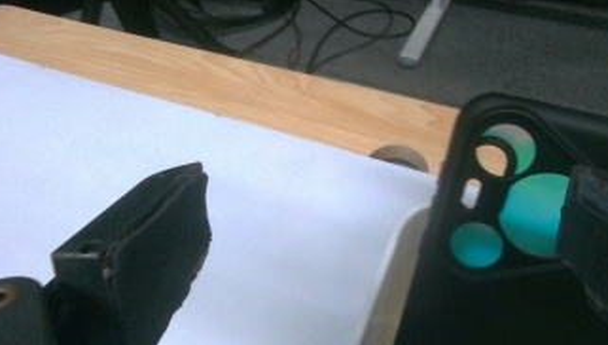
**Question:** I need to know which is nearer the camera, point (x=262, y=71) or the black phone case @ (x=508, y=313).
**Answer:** The nearer one is the black phone case @ (x=508, y=313).

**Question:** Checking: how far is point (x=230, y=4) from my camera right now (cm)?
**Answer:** Looks like 162.5 centimetres.

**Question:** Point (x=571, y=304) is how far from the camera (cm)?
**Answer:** Approximately 13.4 centimetres.

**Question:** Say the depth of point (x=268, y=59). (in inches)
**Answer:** Point (x=268, y=59) sits about 57.6 inches away.

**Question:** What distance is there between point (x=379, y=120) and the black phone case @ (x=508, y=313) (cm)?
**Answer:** The distance is about 23.6 centimetres.

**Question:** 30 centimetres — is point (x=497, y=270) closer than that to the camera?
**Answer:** Yep.

